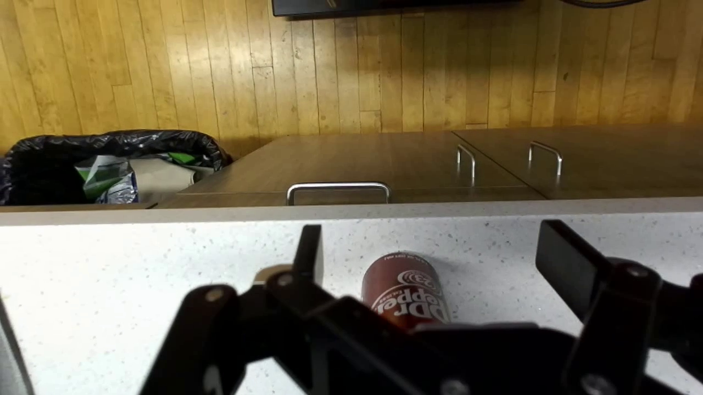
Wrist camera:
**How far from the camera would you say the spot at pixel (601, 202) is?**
Around 297mm.

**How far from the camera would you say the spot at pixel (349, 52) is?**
Around 1046mm.

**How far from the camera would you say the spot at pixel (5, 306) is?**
Around 314mm.

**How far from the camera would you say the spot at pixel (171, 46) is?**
Around 1069mm.

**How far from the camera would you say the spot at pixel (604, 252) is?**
Around 290mm.

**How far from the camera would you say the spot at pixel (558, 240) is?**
Around 144mm.

